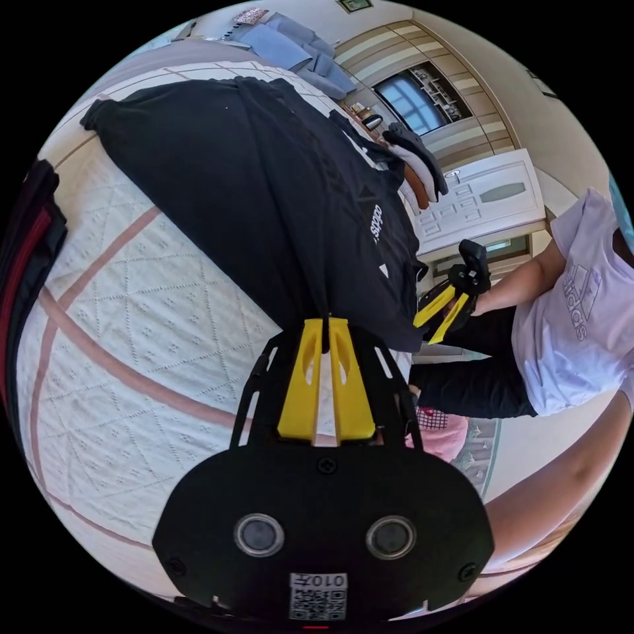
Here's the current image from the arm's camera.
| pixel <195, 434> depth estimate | 10.7 cm |
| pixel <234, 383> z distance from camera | 13.6 cm |
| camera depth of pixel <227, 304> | 14.1 cm |
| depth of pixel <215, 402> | 12.3 cm |
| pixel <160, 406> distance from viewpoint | 9.5 cm |
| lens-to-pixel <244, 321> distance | 15.0 cm |
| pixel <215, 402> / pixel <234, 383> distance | 2.2 cm |
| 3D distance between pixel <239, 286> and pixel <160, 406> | 11.4 cm |
